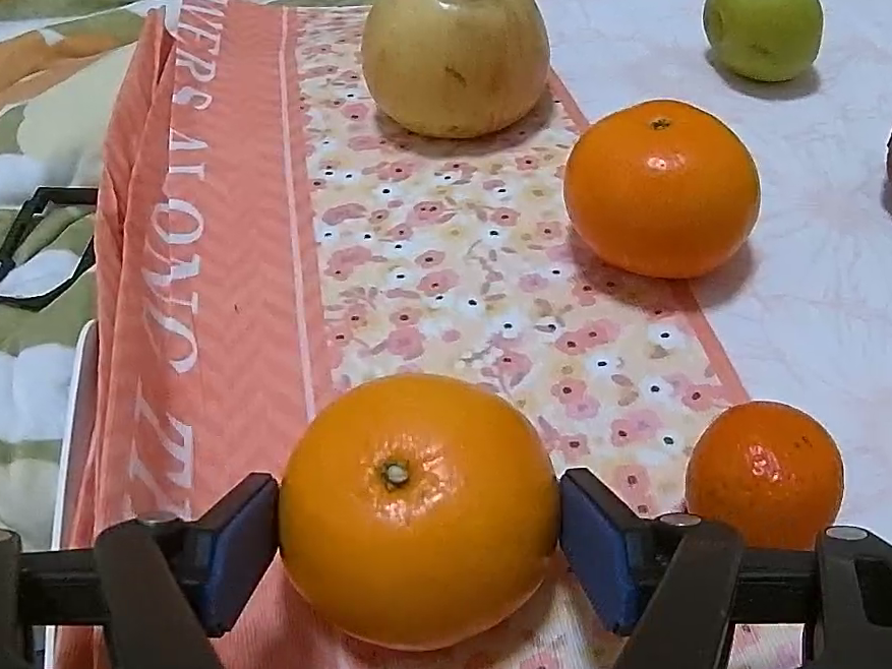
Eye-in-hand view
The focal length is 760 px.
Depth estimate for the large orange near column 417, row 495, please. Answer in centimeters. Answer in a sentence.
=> In camera coordinates, the large orange near column 417, row 495 has a depth of 13.2 centimeters.
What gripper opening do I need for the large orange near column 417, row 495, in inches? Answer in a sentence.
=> To fit around the large orange near column 417, row 495, the fingers should spread 2.1 inches.
